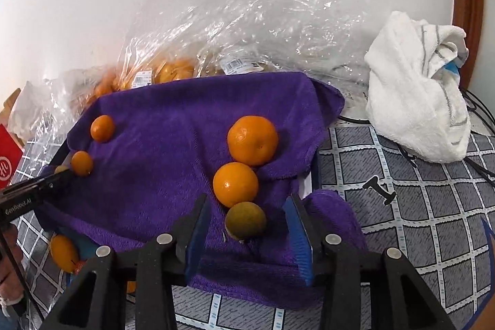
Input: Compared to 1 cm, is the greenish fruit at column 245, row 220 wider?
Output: yes
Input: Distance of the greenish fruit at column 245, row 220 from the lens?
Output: about 12.7 cm
